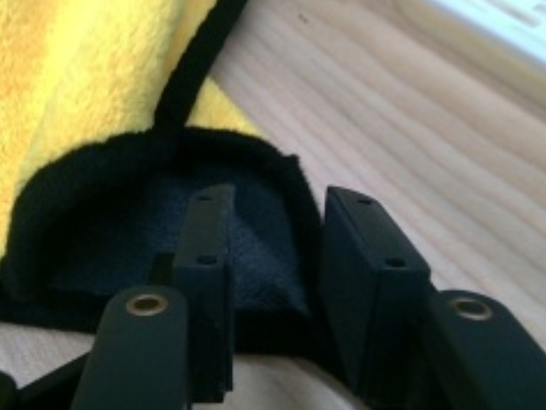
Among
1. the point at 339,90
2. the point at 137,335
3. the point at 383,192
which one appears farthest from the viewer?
the point at 339,90

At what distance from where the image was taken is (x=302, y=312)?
112 millimetres

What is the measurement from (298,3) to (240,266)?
12.8 centimetres

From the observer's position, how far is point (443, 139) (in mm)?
165

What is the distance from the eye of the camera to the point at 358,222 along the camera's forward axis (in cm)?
8.8

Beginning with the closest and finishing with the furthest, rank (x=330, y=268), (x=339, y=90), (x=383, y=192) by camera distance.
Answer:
(x=330, y=268) < (x=383, y=192) < (x=339, y=90)

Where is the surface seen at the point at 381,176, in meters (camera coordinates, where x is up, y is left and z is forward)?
(0.009, -0.032, 0.155)

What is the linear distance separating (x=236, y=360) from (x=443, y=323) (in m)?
0.065

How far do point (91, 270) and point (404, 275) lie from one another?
0.239 feet

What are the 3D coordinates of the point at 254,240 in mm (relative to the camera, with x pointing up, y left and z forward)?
(-9, 5, 124)

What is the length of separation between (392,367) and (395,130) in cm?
10.4

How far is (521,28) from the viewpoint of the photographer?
18.0 cm

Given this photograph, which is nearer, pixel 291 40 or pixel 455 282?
pixel 455 282

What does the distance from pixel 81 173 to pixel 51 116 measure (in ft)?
0.054

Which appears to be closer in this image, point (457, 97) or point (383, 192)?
point (383, 192)

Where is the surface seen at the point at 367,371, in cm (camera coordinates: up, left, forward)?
(-2.5, -1.4, 7.6)

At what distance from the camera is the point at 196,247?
3.05 inches

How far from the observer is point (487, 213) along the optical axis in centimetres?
15.0

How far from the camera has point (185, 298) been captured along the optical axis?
0.070 m

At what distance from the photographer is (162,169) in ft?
0.451

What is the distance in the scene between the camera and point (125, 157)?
0.125 meters
